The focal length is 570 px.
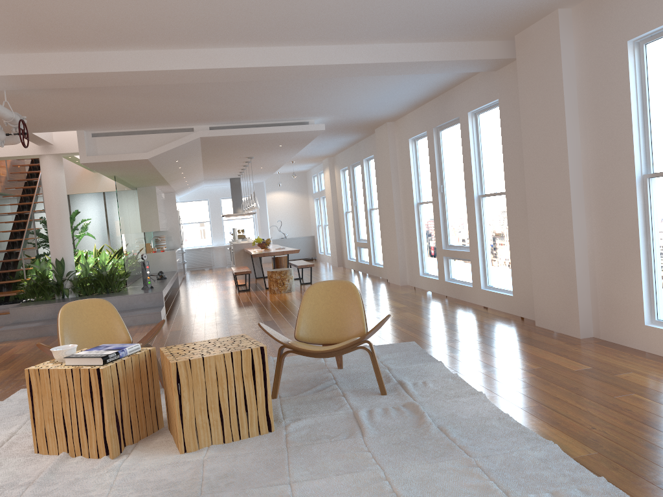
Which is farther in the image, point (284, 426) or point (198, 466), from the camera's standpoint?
point (284, 426)

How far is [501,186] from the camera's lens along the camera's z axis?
647 centimetres

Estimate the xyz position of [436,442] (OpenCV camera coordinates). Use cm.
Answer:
(55, 102, 301)

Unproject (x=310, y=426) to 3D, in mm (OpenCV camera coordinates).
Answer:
(-126, 1060, 3425)

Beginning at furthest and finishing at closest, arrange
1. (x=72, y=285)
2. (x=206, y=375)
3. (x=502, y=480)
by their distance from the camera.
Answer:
(x=72, y=285) → (x=206, y=375) → (x=502, y=480)

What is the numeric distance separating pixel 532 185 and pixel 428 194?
10.6 ft

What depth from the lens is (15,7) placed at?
3.79 m

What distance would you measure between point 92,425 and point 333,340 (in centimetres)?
178

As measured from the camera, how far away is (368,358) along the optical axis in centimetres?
486

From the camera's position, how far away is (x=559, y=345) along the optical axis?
4791mm

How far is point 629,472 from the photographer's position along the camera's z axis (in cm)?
252

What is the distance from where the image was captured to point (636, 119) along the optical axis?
4.28 m

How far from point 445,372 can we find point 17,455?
9.40ft

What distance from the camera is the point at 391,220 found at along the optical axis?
9694mm

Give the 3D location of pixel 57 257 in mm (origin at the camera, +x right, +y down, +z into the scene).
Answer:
(-4198, 134, 8790)

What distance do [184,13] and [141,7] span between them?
0.31 m

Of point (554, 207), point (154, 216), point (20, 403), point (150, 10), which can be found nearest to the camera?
point (150, 10)

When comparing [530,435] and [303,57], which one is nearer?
[530,435]

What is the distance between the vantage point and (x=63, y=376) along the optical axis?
3242 millimetres

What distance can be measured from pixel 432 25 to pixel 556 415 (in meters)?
3.35

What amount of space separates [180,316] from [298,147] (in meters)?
3.72

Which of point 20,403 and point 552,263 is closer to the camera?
point 20,403

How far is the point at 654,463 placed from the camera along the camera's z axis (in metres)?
2.58
